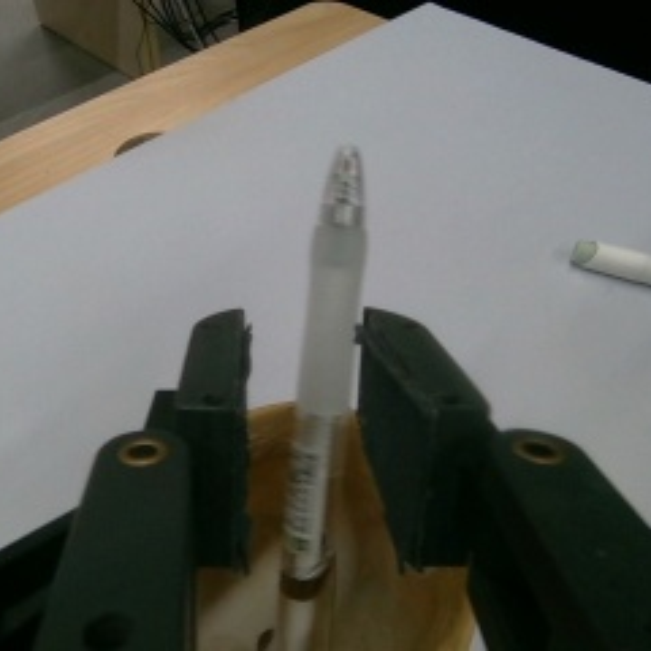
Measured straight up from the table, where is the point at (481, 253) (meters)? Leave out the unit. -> 0.000
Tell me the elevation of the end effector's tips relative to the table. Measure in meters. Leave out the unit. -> 0.099
